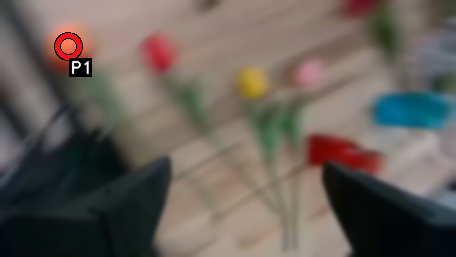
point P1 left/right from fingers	19 cm to the left.
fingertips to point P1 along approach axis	18 cm.
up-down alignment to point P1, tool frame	6 cm up.
